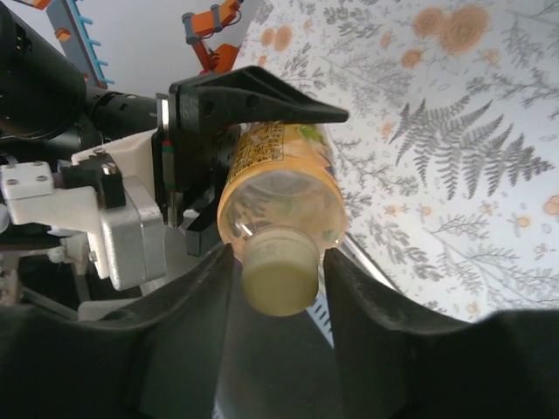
- If a list named the bottle at (280,209) as the compact one and the white cap at (280,255) as the bulky one, would the list contain an error?
= yes
- Which would use up less space in a suitcase: the bottle at (280,209) or the white cap at (280,255)?
= the white cap
